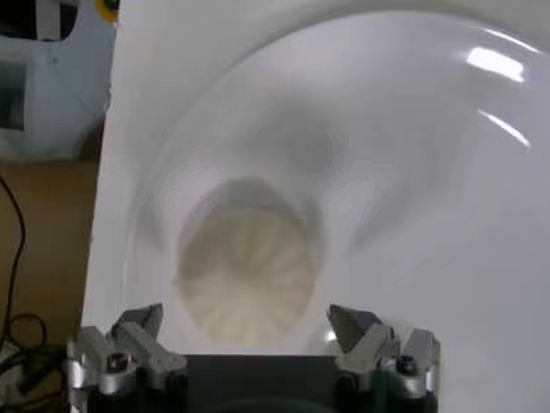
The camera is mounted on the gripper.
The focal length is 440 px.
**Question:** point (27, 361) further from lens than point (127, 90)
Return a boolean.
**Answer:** true

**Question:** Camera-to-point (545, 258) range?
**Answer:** about 0.284 m

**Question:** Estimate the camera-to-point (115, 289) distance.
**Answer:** about 0.277 m

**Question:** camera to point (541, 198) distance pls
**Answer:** about 0.281 m

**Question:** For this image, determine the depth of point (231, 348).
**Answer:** about 0.276 m

